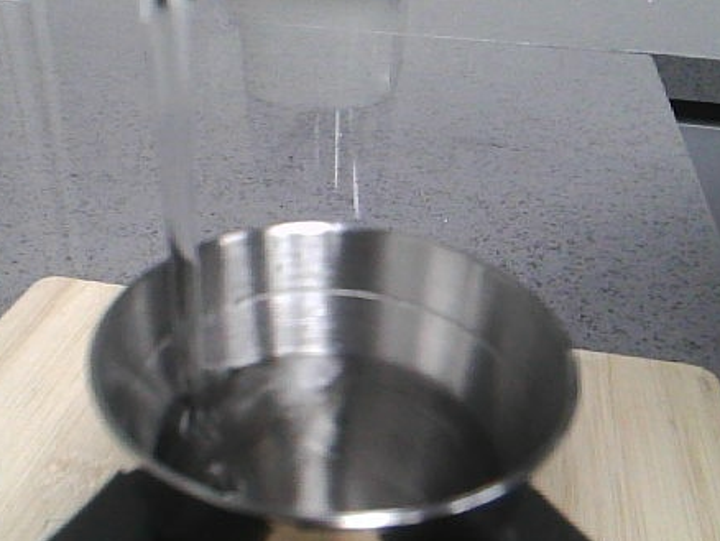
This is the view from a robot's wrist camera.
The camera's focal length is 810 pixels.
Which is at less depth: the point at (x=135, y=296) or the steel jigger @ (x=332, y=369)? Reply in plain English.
Comparing the point at (x=135, y=296) and the steel jigger @ (x=332, y=369), the smaller distance from the camera belongs to the point at (x=135, y=296).
